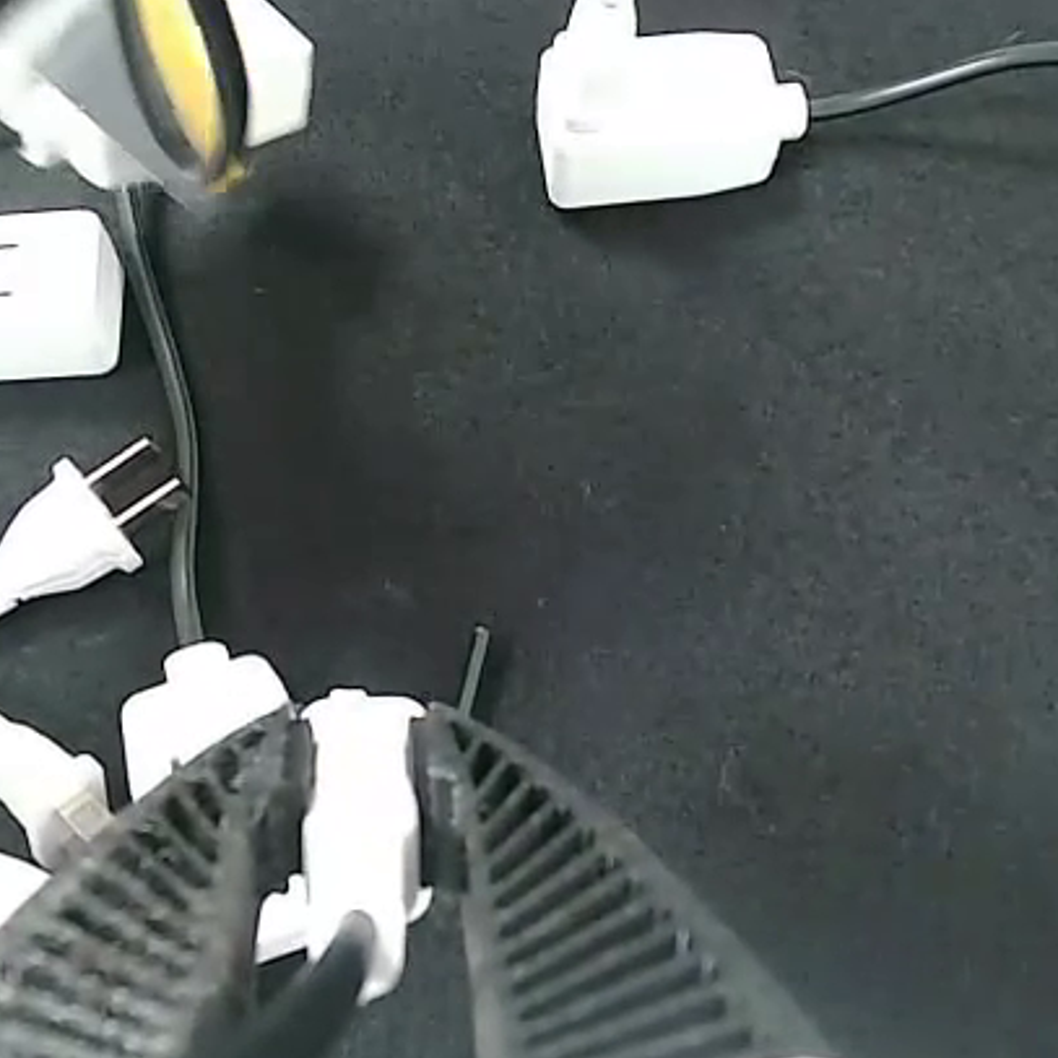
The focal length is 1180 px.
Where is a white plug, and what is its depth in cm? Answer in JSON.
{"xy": [666, 115], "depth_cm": 24.6}
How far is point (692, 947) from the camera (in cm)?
9.3
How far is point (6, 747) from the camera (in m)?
0.208
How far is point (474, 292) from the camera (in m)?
0.255
